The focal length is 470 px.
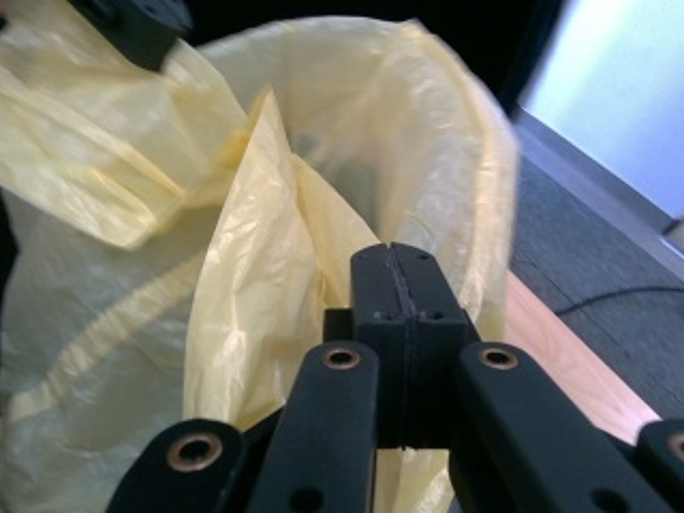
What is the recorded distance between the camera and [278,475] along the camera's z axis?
5.3 centimetres

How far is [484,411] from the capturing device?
0.064 metres

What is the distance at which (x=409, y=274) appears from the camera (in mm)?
105

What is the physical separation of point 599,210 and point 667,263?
280 mm

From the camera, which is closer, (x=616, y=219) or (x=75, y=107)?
(x=75, y=107)

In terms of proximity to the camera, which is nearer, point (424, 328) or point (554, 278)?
point (424, 328)

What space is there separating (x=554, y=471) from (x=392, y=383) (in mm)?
35

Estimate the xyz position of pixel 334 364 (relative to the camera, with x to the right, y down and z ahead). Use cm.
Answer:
(-0.1, 1.7, 7.3)

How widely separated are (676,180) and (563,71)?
551mm

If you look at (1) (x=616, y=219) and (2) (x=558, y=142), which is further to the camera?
(2) (x=558, y=142)

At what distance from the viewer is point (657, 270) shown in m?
1.490

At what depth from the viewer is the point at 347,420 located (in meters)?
0.061

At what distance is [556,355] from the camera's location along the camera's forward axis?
494mm

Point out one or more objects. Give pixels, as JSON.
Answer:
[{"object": "bag", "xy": [110, 161]}]

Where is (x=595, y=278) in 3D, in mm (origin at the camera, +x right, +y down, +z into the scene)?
(793, 70, 1438)

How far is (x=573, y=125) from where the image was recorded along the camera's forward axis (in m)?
1.758

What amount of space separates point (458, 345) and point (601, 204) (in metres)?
1.852

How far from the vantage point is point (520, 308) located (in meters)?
0.530
